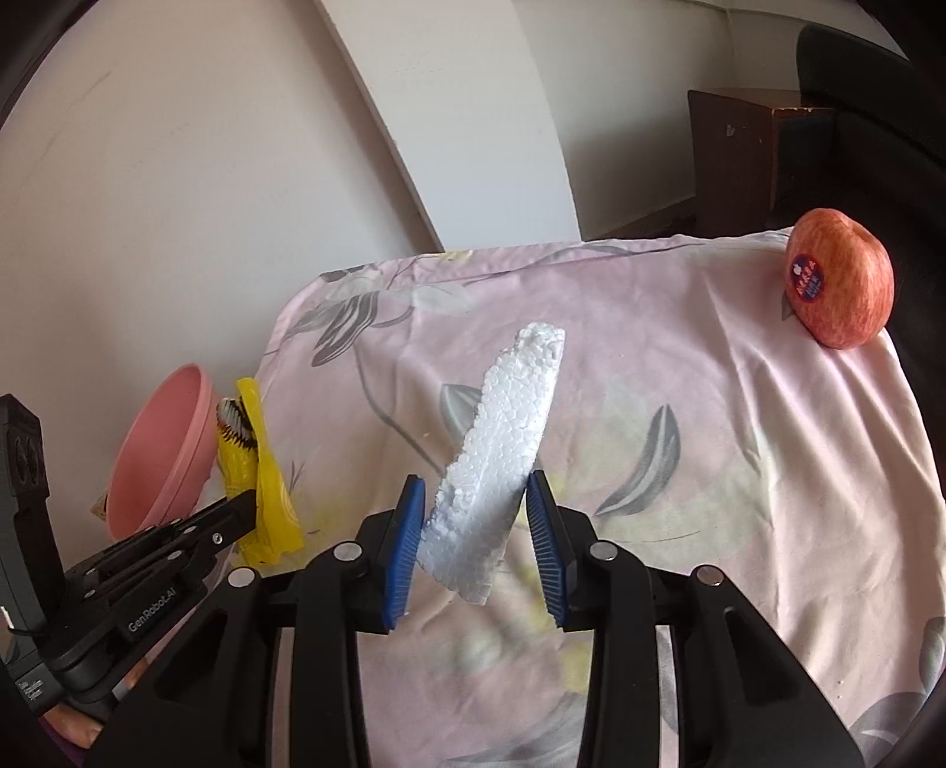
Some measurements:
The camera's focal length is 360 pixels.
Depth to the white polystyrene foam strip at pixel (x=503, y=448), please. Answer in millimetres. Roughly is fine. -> 122
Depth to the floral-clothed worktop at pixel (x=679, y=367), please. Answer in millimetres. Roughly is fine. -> 175
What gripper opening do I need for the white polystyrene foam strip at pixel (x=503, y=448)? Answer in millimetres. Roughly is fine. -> 25
